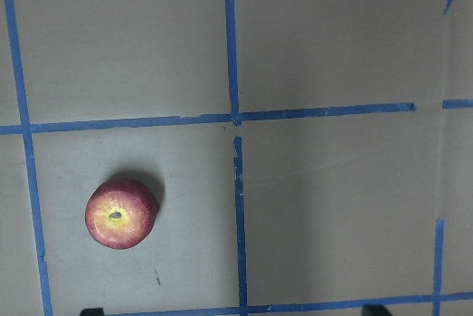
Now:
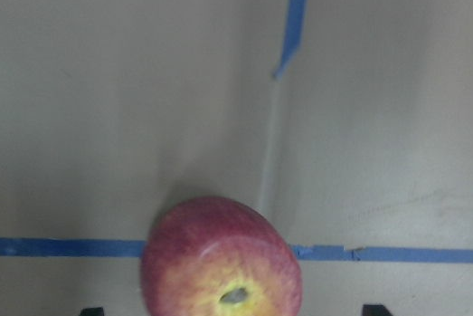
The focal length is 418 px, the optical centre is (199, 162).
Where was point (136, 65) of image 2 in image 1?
[351, 3]
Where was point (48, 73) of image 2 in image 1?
[310, 17]
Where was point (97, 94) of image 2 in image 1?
[334, 22]
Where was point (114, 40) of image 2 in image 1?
out of view
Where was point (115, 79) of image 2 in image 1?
[342, 13]
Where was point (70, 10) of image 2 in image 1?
out of view
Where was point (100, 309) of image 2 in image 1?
on the gripper
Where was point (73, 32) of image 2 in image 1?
out of view
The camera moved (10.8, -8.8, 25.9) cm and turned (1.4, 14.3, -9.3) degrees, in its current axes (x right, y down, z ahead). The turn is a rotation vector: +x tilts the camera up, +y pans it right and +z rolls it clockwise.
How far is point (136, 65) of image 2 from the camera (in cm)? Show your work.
Match in image 1: (351, 3)
Lens distortion: small
Without the rotation = (351, 3) rotated by (-1.4, -14.3, 9.3) degrees = (261, 41)
Parallax in x = 261 - 136 = 125 px
Pixels from centre = 261 - 199 = 62 px
Depth = (focal length * move right - pixels from centre * move ahead) / parallax = (418 * 10.8 - 62 * 25.9) / 125 = (4514.4 - 1605.8) / 125 = 2908.6 / 125 = 23.3 cm
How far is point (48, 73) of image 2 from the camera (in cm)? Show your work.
Match in image 1: (310, 17)
Lens distortion: small
Without the rotation = (310, 17) rotated by (-1.4, -14.3, 9.3) degrees = (223, 44)
Parallax in x = 223 - 48 = 175 px
Pixels from centre = 223 - 199 = 24 px
Depth = (focal length * move right - pixels from centre * move ahead) / parallax = (418 * 10.8 - 24 * 25.9) / 175 = (4514.4 - 621.6) / 175 = 3892.8 / 175 = 22.2 cm
